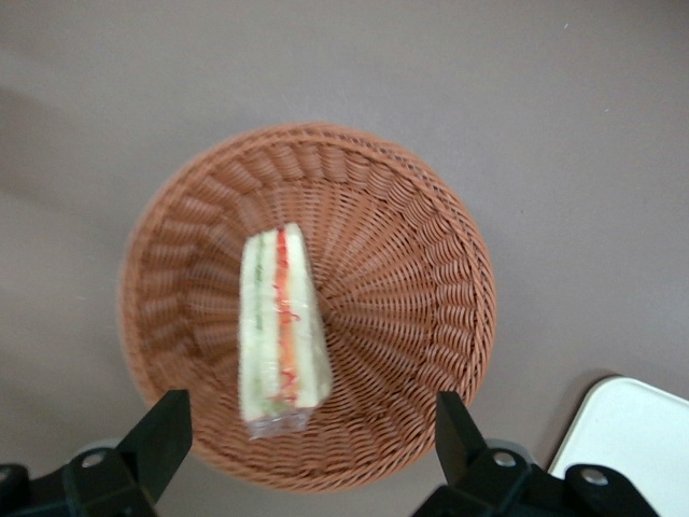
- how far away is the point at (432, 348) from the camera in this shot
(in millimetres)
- around 365 millimetres
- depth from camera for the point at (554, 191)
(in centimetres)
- around 36.7 centimetres
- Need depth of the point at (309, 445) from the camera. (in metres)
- around 0.367 metres
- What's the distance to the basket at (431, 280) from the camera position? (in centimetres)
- around 36.3 centimetres
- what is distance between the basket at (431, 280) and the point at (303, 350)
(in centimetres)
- around 14.0 centimetres
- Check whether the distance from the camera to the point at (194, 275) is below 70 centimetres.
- yes
